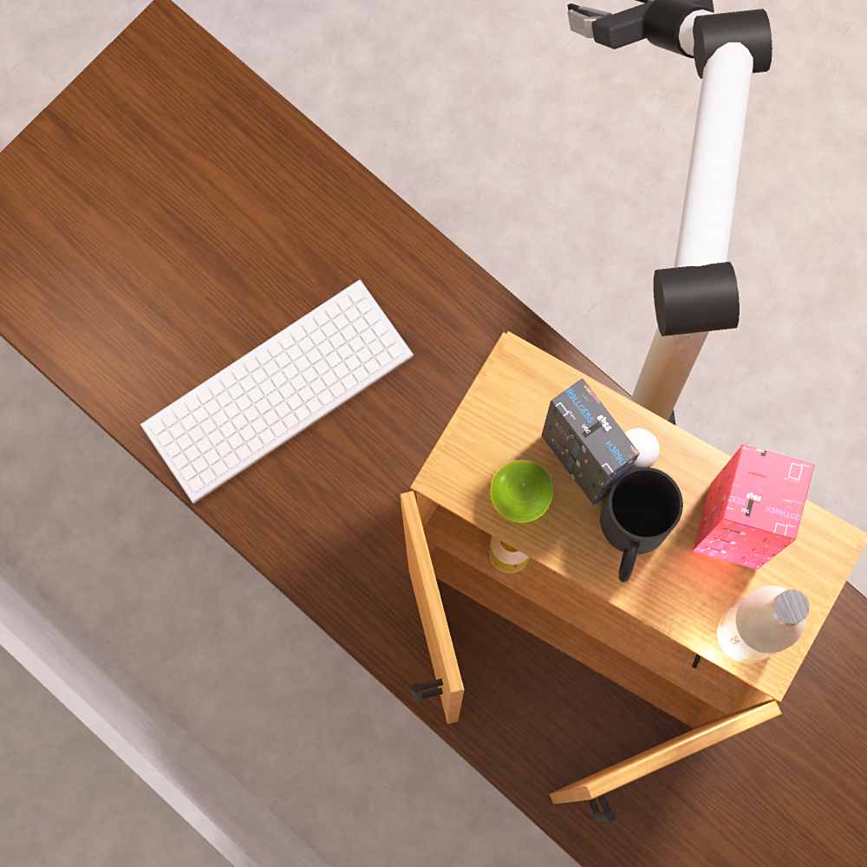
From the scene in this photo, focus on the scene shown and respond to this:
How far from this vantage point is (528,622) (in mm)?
2368

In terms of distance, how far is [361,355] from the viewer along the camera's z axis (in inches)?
95.83

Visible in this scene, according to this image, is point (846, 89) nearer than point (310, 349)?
No

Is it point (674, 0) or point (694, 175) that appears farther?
point (674, 0)

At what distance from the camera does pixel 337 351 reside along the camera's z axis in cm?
243.8

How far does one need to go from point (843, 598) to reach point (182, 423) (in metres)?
0.911

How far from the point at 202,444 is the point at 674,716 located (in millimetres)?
720

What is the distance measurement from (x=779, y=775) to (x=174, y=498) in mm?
1375

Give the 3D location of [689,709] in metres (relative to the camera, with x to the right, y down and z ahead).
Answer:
(0.334, 0.360, 2.343)

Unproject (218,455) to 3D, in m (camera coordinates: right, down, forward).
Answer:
(-0.288, 0.030, 2.409)

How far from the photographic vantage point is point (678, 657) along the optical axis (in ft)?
6.780

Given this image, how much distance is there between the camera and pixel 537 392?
1832 millimetres

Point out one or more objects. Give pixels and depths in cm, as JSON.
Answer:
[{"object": "bottle", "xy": [763, 623], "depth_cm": 160.9}, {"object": "keyboard", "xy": [277, 391], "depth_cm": 242.4}]

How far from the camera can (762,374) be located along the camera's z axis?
3.343m

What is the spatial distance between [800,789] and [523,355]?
0.824m

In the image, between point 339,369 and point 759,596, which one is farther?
point 339,369

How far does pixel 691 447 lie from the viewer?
182.0 cm

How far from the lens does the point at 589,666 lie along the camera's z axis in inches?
92.73
